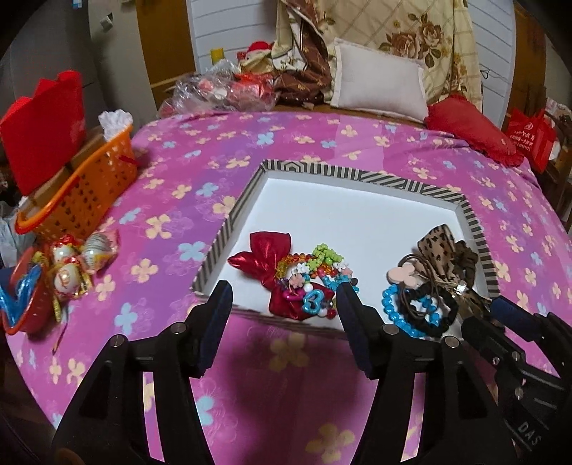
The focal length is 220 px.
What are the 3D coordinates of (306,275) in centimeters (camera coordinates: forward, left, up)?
(20.6, -2.2, -3.9)

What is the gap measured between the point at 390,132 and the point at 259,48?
2.405 feet

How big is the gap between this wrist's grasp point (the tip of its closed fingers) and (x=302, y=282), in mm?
71

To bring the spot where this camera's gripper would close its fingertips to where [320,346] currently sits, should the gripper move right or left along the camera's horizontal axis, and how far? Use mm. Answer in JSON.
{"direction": "right", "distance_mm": 35}

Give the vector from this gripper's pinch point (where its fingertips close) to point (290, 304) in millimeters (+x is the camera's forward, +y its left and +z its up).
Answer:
(58, -7, -27)

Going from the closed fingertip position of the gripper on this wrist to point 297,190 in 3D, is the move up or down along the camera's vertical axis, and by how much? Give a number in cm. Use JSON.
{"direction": "up", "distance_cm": 10.1}

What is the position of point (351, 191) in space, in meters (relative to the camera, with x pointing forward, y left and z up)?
(0.318, -0.104, 0.065)

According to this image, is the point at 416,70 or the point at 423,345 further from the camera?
the point at 416,70

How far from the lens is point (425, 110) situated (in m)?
0.640

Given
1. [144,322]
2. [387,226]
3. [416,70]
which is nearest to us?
[144,322]

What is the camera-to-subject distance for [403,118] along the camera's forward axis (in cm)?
66.3

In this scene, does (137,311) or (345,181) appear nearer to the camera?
(137,311)

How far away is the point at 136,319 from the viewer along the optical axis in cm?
20.2

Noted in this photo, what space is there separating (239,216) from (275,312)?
133 millimetres

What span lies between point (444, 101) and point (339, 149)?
2.286 ft

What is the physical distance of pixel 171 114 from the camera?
719 millimetres

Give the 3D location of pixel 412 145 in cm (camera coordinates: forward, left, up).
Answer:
(40.2, -28.9, 19.7)

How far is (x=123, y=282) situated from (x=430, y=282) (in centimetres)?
37.6

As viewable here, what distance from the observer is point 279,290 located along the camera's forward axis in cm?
19.6

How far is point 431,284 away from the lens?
0.191 meters

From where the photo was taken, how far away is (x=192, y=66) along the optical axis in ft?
2.773

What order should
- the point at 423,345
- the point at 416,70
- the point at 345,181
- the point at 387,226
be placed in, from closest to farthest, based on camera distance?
the point at 423,345 → the point at 387,226 → the point at 345,181 → the point at 416,70

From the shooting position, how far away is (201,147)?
0.464 metres

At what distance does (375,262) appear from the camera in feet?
0.775

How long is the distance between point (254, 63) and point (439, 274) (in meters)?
0.985

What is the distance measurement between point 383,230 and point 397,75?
812mm

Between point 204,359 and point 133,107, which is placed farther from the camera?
point 133,107
